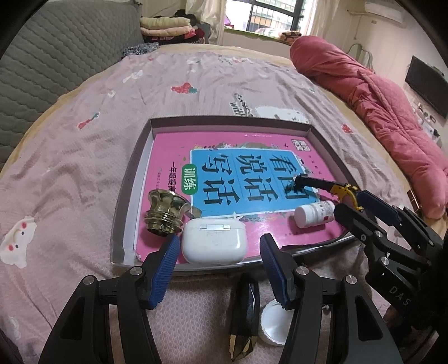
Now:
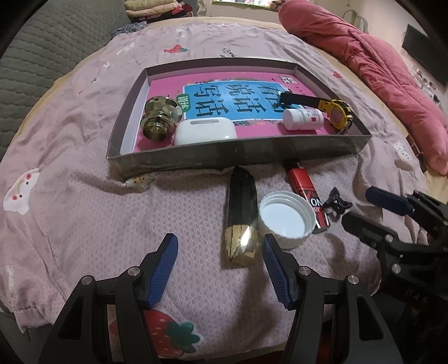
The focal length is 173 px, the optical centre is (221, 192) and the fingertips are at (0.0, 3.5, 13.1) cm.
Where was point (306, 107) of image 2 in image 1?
[318, 193]
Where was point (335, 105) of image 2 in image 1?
[348, 192]
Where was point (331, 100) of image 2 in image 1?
[344, 185]
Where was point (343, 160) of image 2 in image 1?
[346, 252]
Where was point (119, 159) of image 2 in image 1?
[124, 267]
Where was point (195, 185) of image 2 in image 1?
[202, 291]
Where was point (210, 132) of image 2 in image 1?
[220, 244]
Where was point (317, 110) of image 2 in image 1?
[330, 203]
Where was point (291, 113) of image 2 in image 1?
[304, 211]
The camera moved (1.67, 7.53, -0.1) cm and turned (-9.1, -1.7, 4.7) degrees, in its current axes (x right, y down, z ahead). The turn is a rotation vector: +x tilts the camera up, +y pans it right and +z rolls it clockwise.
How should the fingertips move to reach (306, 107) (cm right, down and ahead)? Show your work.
Match in image 1: (318, 193)
Lens distortion: too large to triangulate
Depth ≈ 21.8 cm
Right of the camera ≈ 12.9 cm
Down from the camera ≈ -12.8 cm
From the fingertips = (right, down, depth) - fingertips = (12.9, -12.8, 21.8) - (0.0, 3.5, 13.1) = (12.9, -16.3, 8.7) cm
Between the fingers? no
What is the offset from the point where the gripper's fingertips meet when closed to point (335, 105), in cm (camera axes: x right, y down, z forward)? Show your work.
Match in image 1: (348, 192)
Lens distortion: too large to triangulate
Depth ≈ 17.2 cm
Right of the camera ≈ 15.2 cm
Down from the camera ≈ -11.5 cm
From the fingertips = (right, down, depth) - fingertips = (15.2, -11.5, 17.2) - (0.0, 3.5, 13.1) = (15.2, -15.0, 4.1) cm
Between the fingers? no
